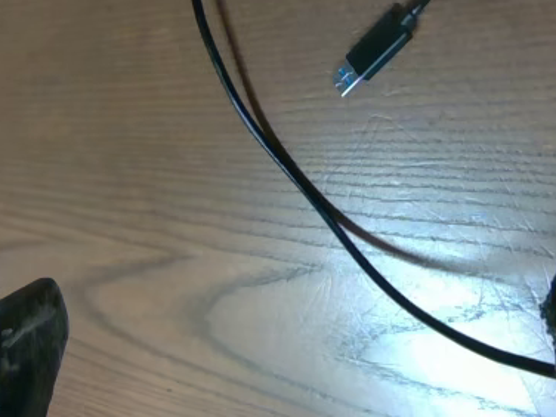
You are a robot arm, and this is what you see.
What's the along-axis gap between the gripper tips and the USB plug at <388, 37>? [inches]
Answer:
5.1 inches
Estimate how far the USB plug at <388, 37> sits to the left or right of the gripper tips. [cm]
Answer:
right by 3.9 centimetres
